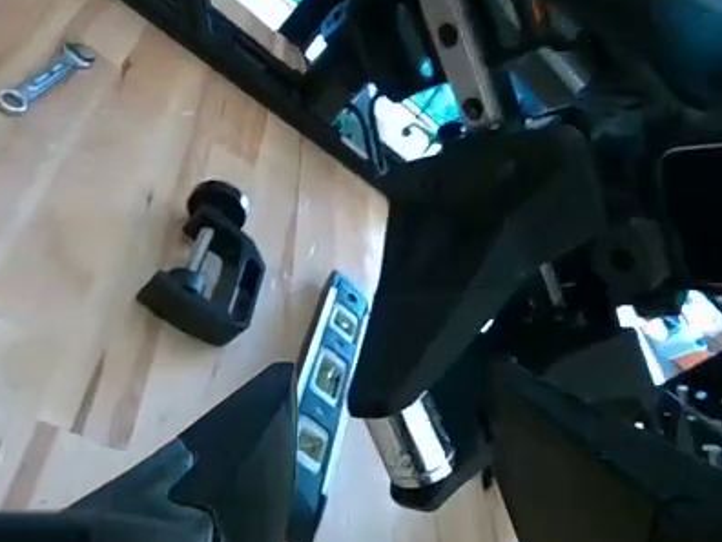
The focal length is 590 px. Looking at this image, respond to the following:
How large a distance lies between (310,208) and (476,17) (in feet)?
1.24

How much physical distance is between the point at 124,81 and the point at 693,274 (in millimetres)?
413

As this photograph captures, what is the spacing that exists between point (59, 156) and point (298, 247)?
19.0 centimetres

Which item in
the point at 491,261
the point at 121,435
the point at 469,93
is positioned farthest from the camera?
the point at 121,435

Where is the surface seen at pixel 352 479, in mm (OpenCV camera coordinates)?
(-5, 131, 368)

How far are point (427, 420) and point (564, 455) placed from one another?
0.177 ft

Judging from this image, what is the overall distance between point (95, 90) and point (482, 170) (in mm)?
354

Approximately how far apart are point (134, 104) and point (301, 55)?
32.1cm

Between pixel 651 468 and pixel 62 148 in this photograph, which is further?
pixel 62 148

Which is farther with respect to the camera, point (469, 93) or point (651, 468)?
point (469, 93)

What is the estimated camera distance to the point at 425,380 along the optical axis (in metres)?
0.12

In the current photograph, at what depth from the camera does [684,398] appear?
0.43 metres

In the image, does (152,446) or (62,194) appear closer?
(152,446)

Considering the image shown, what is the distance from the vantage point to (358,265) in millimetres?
526

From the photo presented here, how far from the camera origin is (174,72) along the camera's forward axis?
0.50 meters

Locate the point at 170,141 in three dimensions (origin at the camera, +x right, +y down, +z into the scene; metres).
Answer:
(-0.144, -0.097, 0.440)

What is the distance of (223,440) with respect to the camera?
0.07 meters

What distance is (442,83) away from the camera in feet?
0.56

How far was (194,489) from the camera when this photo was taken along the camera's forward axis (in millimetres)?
60

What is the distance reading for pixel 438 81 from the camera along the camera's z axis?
172mm

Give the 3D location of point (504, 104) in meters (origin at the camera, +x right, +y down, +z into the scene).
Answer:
(0.039, -0.045, 0.162)

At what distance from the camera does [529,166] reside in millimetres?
144

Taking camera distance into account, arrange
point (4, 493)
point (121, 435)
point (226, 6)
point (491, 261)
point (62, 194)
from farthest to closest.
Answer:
point (226, 6), point (62, 194), point (121, 435), point (4, 493), point (491, 261)
